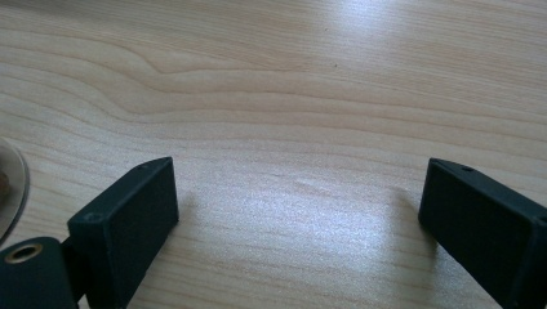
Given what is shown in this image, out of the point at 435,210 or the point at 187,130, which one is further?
the point at 187,130

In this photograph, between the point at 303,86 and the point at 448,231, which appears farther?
the point at 303,86

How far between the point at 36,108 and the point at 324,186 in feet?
0.422

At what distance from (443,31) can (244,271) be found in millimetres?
152

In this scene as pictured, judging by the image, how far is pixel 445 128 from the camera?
11.8 cm

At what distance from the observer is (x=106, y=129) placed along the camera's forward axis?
0.386 feet

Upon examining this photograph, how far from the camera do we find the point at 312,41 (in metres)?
0.142

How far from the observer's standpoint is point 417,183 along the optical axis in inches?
4.17

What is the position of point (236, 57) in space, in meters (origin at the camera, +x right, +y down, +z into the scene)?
(-0.018, -0.047, 0.137)

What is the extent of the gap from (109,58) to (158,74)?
2.8 cm

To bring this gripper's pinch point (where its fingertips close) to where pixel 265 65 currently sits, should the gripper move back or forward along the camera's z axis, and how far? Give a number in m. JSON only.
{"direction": "forward", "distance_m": 0.022}

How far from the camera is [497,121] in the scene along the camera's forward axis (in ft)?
0.391

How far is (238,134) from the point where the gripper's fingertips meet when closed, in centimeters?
2.8

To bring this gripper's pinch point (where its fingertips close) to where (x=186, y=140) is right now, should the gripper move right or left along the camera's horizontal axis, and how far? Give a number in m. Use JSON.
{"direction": "left", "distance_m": 0.044}

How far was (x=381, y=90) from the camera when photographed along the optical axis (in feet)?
0.416

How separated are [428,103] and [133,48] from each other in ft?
0.471

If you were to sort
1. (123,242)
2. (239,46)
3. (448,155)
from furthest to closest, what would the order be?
(239,46) → (448,155) → (123,242)

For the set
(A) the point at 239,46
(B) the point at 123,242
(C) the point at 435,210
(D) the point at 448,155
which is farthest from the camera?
(A) the point at 239,46

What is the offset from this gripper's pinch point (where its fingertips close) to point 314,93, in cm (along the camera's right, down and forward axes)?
(1.0, -3.4, 1.4)

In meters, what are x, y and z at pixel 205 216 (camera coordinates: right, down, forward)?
(-0.024, 0.023, 0.100)

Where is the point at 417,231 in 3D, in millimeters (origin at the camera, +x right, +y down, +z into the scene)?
(51, 27, 98)

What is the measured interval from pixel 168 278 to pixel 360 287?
6.2cm

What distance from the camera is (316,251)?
0.094 metres

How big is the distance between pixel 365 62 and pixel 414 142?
47 mm

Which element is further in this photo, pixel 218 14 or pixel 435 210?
pixel 218 14

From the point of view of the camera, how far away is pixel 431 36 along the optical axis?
0.143 m

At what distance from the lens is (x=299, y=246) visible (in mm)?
95
